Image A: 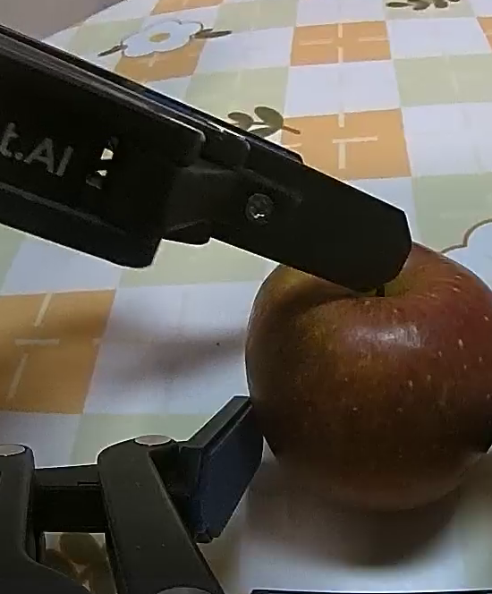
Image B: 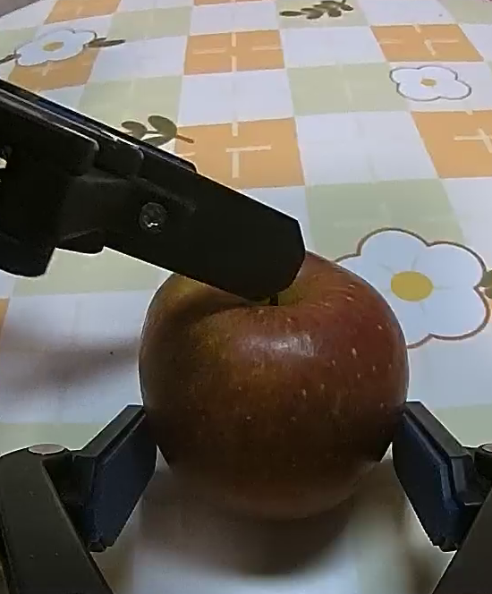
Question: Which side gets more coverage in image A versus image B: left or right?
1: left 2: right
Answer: 1: left

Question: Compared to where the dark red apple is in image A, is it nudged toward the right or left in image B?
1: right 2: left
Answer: 2: left

